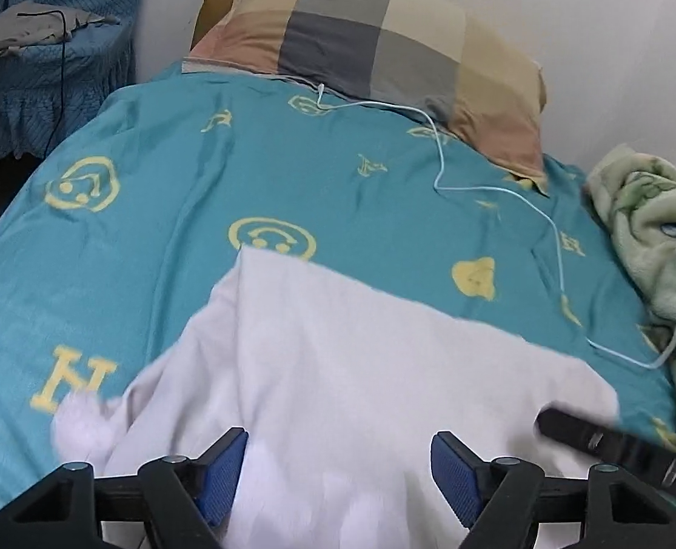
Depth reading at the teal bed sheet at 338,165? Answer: 20.7 inches.
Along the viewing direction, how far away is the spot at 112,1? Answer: 33.6 inches.
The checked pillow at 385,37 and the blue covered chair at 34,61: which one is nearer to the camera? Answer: The blue covered chair.
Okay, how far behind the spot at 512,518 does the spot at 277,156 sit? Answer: 16.9 inches.
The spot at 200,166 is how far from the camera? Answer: 17.0 inches.
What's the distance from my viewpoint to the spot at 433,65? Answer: 31.5 inches.
